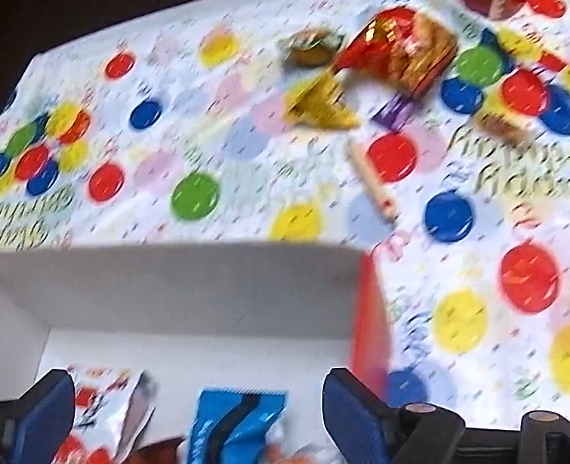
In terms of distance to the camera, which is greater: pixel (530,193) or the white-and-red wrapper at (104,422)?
Pixel (530,193).

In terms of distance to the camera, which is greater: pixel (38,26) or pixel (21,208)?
Pixel (38,26).

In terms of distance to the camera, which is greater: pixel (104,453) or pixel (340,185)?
Pixel (340,185).

